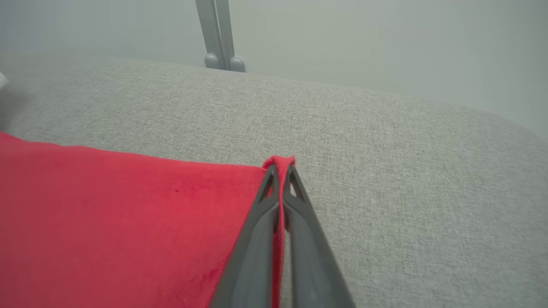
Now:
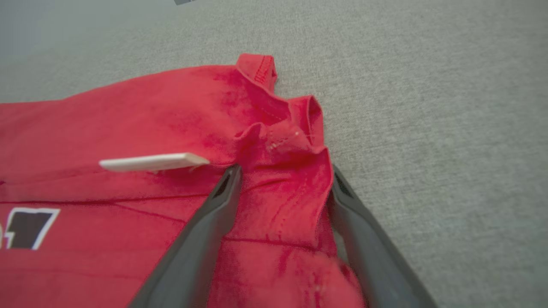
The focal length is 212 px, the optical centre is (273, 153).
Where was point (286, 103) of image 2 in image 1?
moved
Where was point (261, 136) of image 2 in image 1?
moved
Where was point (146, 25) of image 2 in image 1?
[127, 110]
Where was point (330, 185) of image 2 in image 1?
moved
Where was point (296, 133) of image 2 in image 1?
moved
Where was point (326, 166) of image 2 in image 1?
moved
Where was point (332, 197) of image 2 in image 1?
on the gripper
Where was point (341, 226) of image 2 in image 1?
on the gripper
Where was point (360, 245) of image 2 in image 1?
on the gripper
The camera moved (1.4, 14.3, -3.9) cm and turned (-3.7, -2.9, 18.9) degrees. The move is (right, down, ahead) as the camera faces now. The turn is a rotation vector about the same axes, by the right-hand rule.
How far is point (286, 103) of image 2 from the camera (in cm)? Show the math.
Match in image 1: it moved, so can't triangulate
Depth by eye ≈ 10.0 cm
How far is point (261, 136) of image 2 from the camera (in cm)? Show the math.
Match in image 1: it moved, so can't triangulate
Depth by eye ≈ 9.5 cm
